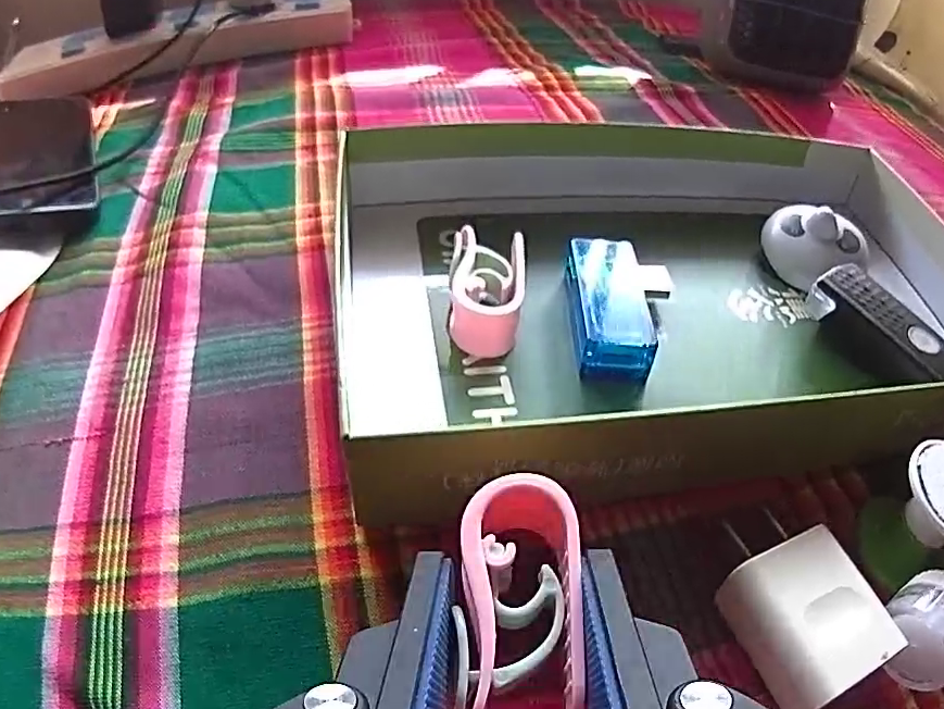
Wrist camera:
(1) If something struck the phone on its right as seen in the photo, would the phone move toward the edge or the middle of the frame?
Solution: the edge
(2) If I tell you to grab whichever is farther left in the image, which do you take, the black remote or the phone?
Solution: the phone
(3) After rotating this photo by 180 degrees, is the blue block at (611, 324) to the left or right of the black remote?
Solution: right
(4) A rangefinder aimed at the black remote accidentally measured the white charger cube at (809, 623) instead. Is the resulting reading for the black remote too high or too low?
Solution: too low
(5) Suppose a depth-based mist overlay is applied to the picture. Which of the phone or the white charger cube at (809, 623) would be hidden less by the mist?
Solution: the white charger cube
